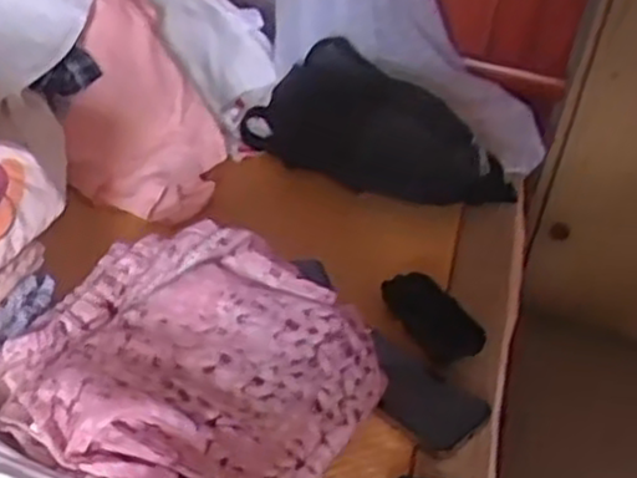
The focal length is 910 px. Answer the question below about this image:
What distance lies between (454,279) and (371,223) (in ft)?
0.410

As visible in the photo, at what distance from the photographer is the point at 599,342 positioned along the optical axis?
1.521m

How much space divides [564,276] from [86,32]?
893 millimetres

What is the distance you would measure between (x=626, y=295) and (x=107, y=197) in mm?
945

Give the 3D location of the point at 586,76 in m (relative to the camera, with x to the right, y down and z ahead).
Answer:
(0.396, -0.240, 1.355)

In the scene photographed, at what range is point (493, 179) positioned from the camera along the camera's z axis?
101.6 cm

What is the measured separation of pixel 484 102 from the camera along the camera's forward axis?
1.196m

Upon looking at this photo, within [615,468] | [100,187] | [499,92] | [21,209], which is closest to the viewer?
[21,209]

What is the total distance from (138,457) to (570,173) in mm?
1039

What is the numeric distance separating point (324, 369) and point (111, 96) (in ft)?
1.443

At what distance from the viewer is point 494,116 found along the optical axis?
3.895ft

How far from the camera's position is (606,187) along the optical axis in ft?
4.852

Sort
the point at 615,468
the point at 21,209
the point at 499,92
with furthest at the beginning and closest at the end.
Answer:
the point at 615,468
the point at 499,92
the point at 21,209

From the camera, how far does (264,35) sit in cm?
110.6

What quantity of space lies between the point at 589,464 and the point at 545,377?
15.7 cm

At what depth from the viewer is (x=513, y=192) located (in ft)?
3.448

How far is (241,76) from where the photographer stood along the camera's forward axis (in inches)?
43.82

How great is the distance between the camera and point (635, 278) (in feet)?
4.964

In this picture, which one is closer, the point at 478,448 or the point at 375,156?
the point at 478,448

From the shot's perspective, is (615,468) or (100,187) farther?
(615,468)

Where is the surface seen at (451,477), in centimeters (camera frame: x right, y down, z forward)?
(10.4, 18.7, 71.9)

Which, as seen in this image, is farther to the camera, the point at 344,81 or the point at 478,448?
the point at 344,81

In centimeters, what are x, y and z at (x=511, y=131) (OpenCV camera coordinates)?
(24.8, -13.8, 117.6)
